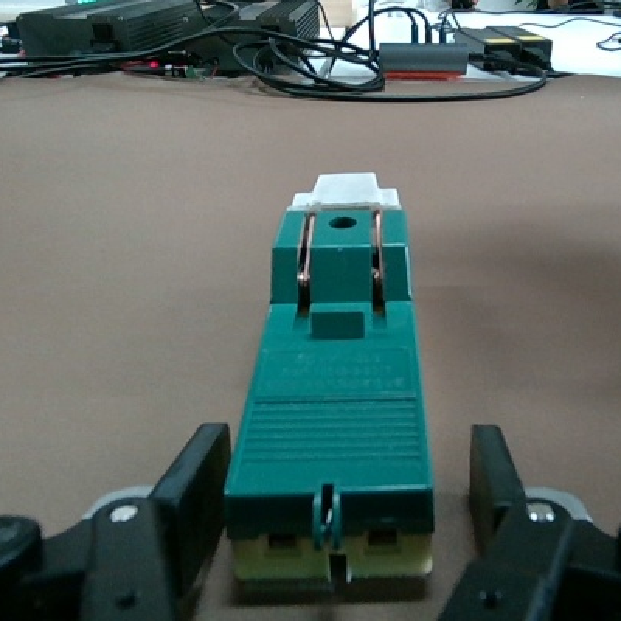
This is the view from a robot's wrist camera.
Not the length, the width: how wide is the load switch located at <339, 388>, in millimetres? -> 43 millimetres
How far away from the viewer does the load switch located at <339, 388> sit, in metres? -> 0.148 metres
